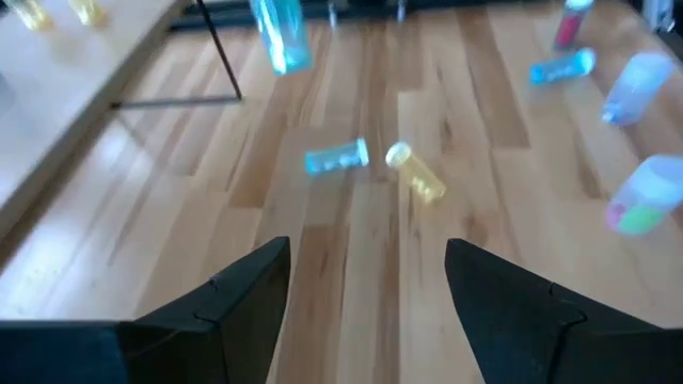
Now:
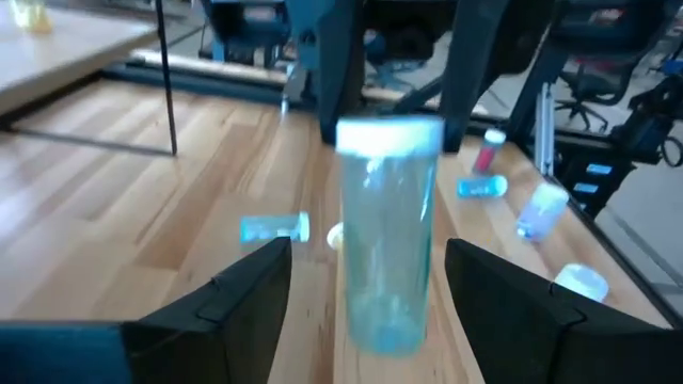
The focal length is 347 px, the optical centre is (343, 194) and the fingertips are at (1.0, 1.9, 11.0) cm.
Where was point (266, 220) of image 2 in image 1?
[327, 150]
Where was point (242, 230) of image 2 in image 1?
[308, 164]
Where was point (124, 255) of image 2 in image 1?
[219, 201]
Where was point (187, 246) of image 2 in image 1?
[266, 185]
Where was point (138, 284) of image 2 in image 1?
[235, 223]
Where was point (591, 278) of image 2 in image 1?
[677, 172]
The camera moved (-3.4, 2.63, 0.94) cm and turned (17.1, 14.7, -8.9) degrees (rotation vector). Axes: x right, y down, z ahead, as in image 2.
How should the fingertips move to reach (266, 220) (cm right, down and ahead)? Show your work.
Match in image 1: (327, 150)
Lens distortion: small
Without the rotation = (327, 150) rotated by (-17.1, -14.7, 8.9) degrees = (233, 246)
Disparity in x = 233 - 266 = -33 px
Pixels from centre = 233 - 343 = -110 px
Depth = (focal length * move right - pixels from centre * move ahead) / disparity = (347 * (-3.4) - (-110) * 0.94) / (-33) = (-1179.8 - (-103.4)) / (-33) = -1076.4 / (-33) = 32.6 cm
Right of the camera = (x - centre x) * depth / focal length = (266 - 343) * 32.6 / 347 = -7.2 cm
Down from the camera = (y - centre y) * depth / focal length = (220 - 194) * 32.6 / 347 = 2.4 cm
Offset = (right, down, depth) - fingertips = (-7.2, 2.4, 32.6) - (1.0, 1.9, 11.0) = (-8.2, 0.5, 21.6) cm
Is that point where the fingertips would close? no
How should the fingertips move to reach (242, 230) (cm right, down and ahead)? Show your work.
Match in image 1: (308, 164)
Lens distortion: small
Without the rotation = (308, 164) rotated by (-17.1, -14.7, 8.9) degrees = (209, 257)
Disparity in x = 209 - 242 = -33 px
Pixels from centre = 209 - 343 = -134 px
Depth = (focal length * move right - pixels from centre * move ahead) / disparity = (347 * (-3.4) - (-134) * 0.94) / (-33) = (-1179.8 - (-125.96)) / (-33) = -1053.84 / (-33) = 31.9 cm
Right of the camera = (x - centre x) * depth / focal length = (242 - 343) * 31.9 / 347 = -9.3 cm
Down from the camera = (y - centre y) * depth / focal length = (230 - 194) * 31.9 / 347 = 3.3 cm
Offset = (right, down, depth) - fingertips = (-9.3, 3.3, 31.9) - (1.0, 1.9, 11.0) = (-10.3, 1.4, 20.9) cm
Is that point where the fingertips would close? no
